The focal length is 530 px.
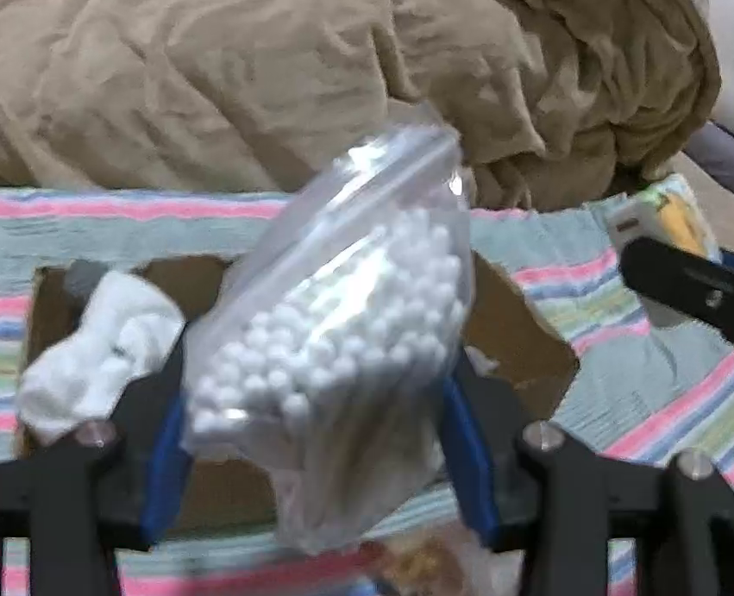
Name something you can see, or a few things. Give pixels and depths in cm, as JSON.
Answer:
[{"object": "tan duvet", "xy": [191, 52], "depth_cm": 37.1}, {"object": "white sock", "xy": [104, 362], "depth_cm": 19.1}, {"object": "cardboard box", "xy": [527, 336], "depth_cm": 28.6}]

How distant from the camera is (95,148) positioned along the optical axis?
1.198 ft

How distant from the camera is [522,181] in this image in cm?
52.4

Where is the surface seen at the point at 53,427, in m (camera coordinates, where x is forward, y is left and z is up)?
(0.167, 0.113, -0.053)

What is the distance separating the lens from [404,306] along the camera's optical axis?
104mm

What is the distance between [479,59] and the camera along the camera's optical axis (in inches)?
16.92

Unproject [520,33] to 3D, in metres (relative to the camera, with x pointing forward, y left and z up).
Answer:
(0.443, -0.152, 0.244)

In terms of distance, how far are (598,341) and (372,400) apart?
0.354 meters

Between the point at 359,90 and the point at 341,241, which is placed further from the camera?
the point at 359,90

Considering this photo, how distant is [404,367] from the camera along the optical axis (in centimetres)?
10.3

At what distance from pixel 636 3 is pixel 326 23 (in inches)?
12.61

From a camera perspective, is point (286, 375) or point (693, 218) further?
point (693, 218)

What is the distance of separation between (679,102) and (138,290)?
25.18 inches

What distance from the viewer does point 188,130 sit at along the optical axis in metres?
0.379

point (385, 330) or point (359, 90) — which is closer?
point (385, 330)

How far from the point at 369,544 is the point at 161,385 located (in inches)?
6.84

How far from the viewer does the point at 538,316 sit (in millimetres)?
281

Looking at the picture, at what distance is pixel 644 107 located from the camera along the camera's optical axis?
1.735ft
